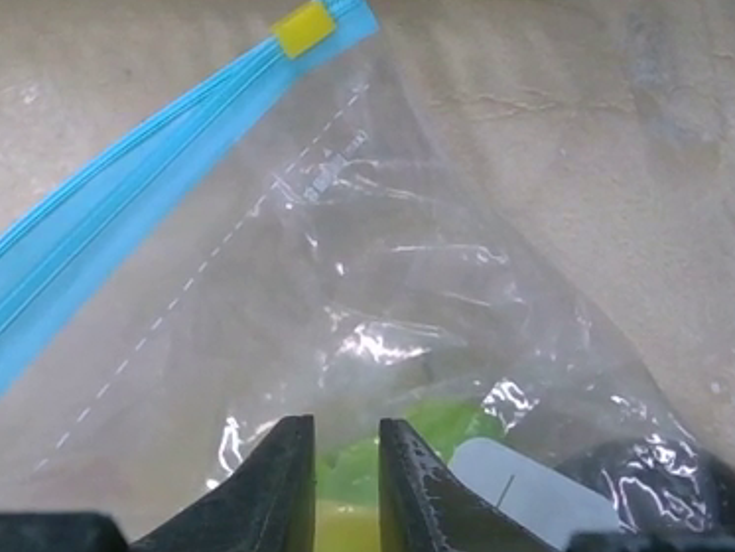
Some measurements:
From the viewpoint of this photo, the spot at pixel (176, 182) is 22.5 cm away.
The distance of the spot at pixel (166, 379) from the spot at pixel (619, 342) is about 14.1 cm.
The camera's distance to the spot at pixel (69, 485) comes out to 27.6 cm.
As the crow flies, the spot at pixel (497, 361) to the spot at pixel (69, 485) is 14.1 cm.
The spot at pixel (166, 379) sits 27.2 cm from the camera.
Seen from the camera, the spot at pixel (497, 361) lies at a depth of 25.8 cm.
